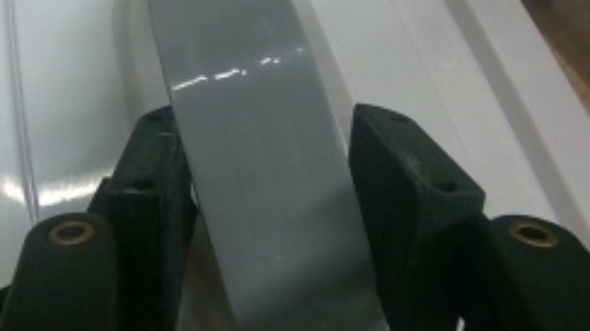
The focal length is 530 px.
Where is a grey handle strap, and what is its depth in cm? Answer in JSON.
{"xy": [259, 167], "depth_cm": 8.8}
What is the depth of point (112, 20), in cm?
14.5
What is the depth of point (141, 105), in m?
0.136
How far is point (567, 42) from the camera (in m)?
0.156
